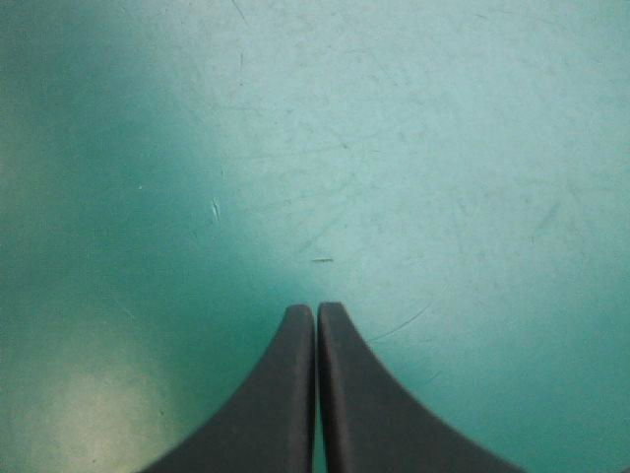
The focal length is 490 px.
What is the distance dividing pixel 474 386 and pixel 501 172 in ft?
0.300

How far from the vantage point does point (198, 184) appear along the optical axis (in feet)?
0.687

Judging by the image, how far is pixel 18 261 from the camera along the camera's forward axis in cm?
20.0

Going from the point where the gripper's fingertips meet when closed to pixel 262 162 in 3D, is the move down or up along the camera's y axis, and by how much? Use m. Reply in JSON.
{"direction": "up", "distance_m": 0.053}

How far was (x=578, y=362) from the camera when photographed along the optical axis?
7.95 inches

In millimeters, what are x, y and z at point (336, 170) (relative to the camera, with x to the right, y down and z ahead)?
(11, -18, 213)

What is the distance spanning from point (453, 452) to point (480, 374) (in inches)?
5.99

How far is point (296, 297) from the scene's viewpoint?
7.96 inches

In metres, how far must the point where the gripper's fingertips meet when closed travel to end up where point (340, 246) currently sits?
0.089

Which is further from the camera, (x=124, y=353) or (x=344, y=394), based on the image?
(x=124, y=353)

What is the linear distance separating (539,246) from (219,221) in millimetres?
138

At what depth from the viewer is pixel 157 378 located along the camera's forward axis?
19.4cm

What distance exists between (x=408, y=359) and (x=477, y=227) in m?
0.064

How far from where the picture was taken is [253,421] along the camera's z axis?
71 millimetres

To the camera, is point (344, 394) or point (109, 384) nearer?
point (344, 394)

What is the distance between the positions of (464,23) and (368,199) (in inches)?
3.78

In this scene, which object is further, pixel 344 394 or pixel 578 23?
pixel 578 23

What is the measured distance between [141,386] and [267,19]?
167 mm

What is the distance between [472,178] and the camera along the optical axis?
0.704ft

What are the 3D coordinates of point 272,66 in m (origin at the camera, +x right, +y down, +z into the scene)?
(-0.018, -0.066, 0.220)

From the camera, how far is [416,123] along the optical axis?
0.218 metres

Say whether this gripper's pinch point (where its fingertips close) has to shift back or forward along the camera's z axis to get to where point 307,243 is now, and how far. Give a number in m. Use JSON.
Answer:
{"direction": "forward", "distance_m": 0.086}

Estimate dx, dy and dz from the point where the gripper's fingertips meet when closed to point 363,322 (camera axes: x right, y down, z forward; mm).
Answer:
(20, 14, 81)

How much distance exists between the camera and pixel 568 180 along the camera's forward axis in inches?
8.51

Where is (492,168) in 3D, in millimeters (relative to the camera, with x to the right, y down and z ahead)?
(80, -20, 216)
